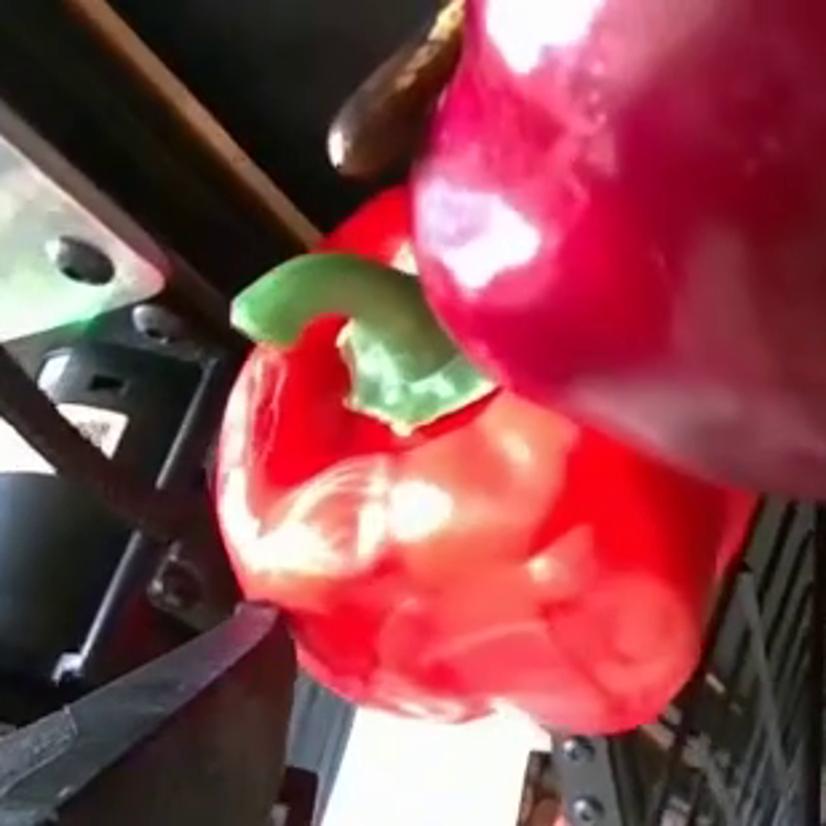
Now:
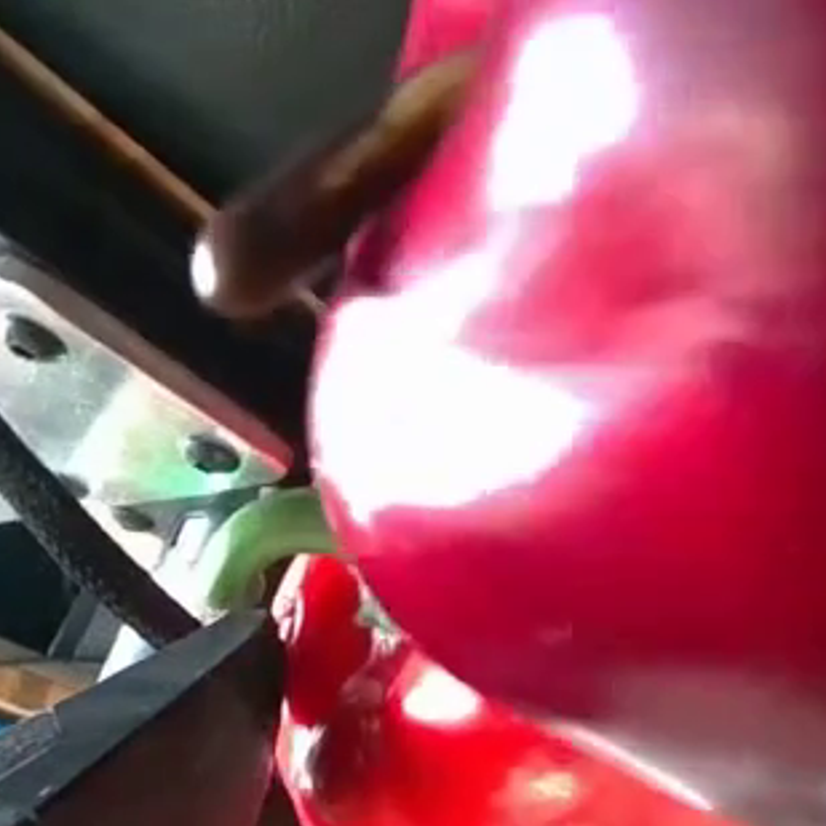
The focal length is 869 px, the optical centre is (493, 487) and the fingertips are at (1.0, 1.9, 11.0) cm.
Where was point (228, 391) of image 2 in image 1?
[95, 180]
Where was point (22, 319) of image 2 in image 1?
out of view
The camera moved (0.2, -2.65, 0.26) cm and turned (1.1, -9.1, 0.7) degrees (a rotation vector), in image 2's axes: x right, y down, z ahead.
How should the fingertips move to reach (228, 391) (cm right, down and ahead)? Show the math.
In image 1: (95, 180)
Lens distortion: small
Corrected for the turn = (95, 180) rotated by (-1.1, 9.1, -0.7) degrees = (250, 219)
Disparity in y = 219 - 391 = -172 px
Pixels from centre = 219 - 487 = -268 px
Depth = (focal length × move down - pixels from centre × move ahead) / disparity = (869 × (-2.65) - (-268) × 0.26) / (-172) = (-2302.85 - (-69.68)) / (-172) = -2233.17 / (-172) = 13.0 cm
Right of the camera = (x - centre x) × depth / focal length = (228 - 493) × 13.0 / 869 = -4.0 cm
Down from the camera = (y - centre y) × depth / focal length = (391 - 487) × 13.0 / 869 = -1.4 cm
Offset = (right, down, depth) - fingertips = (-4.0, -1.4, 13.0) - (1.0, 1.9, 11.0) = (-5.0, -3.3, 2.0) cm
Between the fingers? no
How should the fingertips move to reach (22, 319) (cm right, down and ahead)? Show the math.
In image 1: out of view, so can't triangulate
Depth by eye ≈ 12.5 cm
Right of the camera = (x - centre x) × depth / focal length = (22 - 493) × 12.5 / 869 = -6.8 cm
Down from the camera = (y - centre y) × depth / focal length = (319 - 487) × 12.5 / 869 = -2.4 cm
Offset = (right, down, depth) - fingertips = (-6.8, -2.4, 12.5) - (1.0, 1.9, 11.0) = (-7.8, -4.3, 1.5) cm
Between the fingers? no
